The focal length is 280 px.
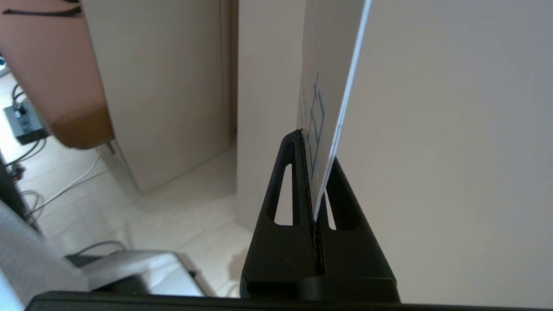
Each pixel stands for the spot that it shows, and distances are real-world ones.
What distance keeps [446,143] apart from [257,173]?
444mm

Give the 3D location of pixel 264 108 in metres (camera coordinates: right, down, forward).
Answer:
(-0.024, -0.093, 0.560)

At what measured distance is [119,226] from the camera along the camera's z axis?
0.989 meters

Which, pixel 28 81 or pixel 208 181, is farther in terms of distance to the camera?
pixel 208 181

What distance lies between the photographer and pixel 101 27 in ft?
2.237

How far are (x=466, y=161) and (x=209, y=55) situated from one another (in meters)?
0.831

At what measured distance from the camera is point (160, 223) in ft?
3.333

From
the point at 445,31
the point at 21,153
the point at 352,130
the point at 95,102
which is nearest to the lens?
the point at 445,31

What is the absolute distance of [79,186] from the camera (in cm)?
107.4

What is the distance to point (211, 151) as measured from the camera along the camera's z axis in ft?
4.072

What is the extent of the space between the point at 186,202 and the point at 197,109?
0.356 meters

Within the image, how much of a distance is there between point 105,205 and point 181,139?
36.5 centimetres

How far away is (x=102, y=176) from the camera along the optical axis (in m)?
1.111

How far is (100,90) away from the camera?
32.63 inches

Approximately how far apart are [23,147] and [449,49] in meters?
1.493

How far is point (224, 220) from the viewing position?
1.051m

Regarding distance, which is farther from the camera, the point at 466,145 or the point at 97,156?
the point at 97,156

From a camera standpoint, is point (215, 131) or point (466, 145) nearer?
point (466, 145)

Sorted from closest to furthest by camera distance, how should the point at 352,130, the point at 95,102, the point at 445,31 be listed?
1. the point at 445,31
2. the point at 352,130
3. the point at 95,102

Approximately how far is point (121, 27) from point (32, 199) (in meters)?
0.758

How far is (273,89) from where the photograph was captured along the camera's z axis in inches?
20.32

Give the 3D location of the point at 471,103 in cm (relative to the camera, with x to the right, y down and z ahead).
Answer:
(24.7, -6.6, 35.7)

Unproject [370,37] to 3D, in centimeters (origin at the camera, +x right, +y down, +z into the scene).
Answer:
(12.1, -15.3, 36.5)
